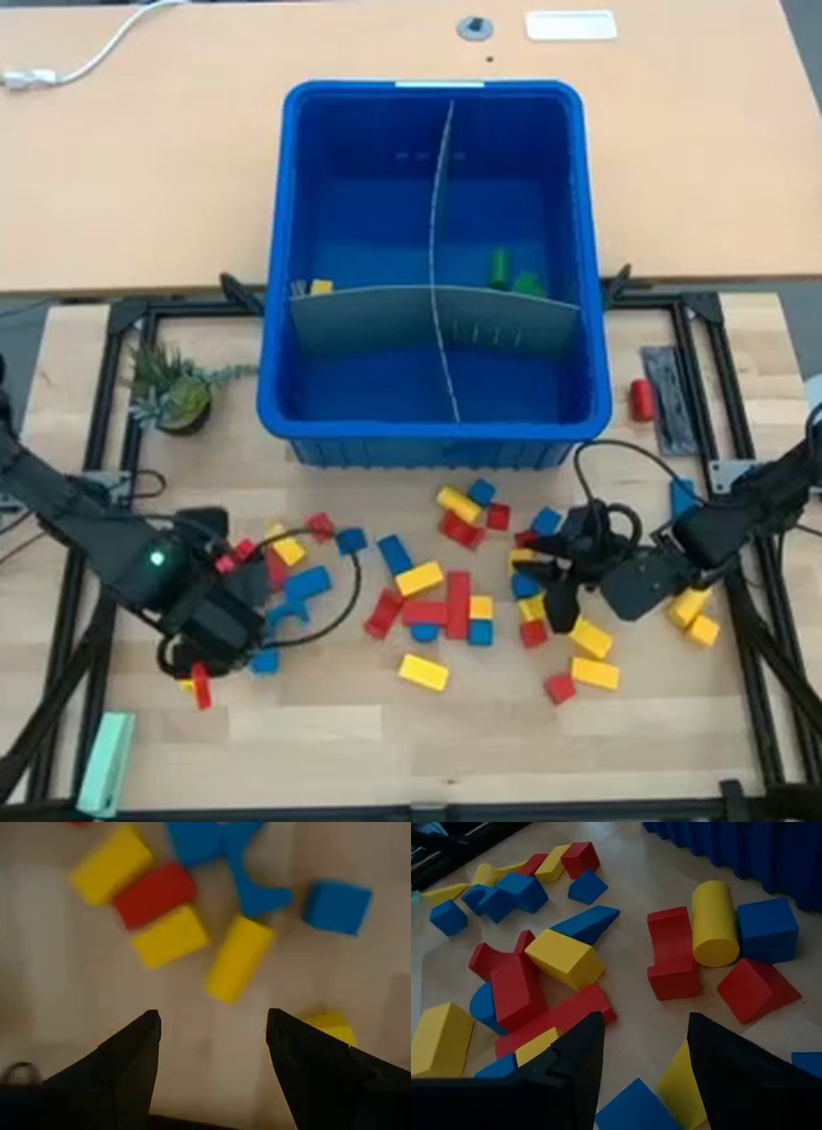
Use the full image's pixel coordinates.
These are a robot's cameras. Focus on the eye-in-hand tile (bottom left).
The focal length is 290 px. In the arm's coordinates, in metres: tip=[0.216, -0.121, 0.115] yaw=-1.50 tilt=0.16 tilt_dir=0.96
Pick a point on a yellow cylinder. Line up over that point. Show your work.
Yellow cylinder: at (238, 960)
Where the gripper would land: (221, 962)
Gap right in the image ≈ 0.012 m
Gap up in the image ≈ 0.002 m
Image right, in the arm's axes = (cos(yaw), sin(yaw)) = (cos(-1.50), sin(-1.50)) = (0.071, -0.997)
Image up, in the arm's axes = (-sin(yaw), cos(yaw)) = (0.997, 0.071)
Move = gap right × image right + gap up × image up = 0.012 × (0.071, -0.997) + 0.002 × (0.997, 0.071) = (0.003, -0.012) m
Target = tip + move = (0.216, -0.121) + (0.003, -0.012) = (0.219, -0.133) m
Distance to move = √(0.003² + (-0.012)²) = 0.012 m
Lined up already (within 0.02 m)? 0.012 < 0.02, so yes
